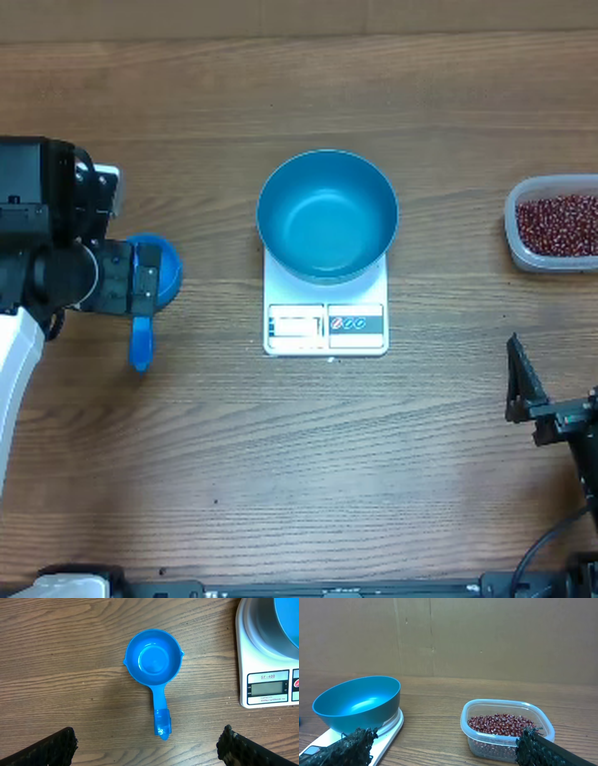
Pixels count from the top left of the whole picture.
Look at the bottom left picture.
Quick check: fingertips to the small blue scoop at <154, 658>, along the approach axis, how far? Roughly is fine. Reply in plain English.
Answer: 194 mm in the pointing direction.
Do we move right or left to line up with the white scale at <268, 686>? Reply in plain English.
Answer: Right.
Measure the sideways offset of the small blue scoop at <154, 658> from the jaws. Roughly is fine. Reply in plain English.
Answer: 8 mm to the right or so.
how far forward along the tool axis is the white scale at <268, 686> relative to the finger tips
Roughly is fine. Reply in plain English.
Answer: 154 mm from the fingertips.
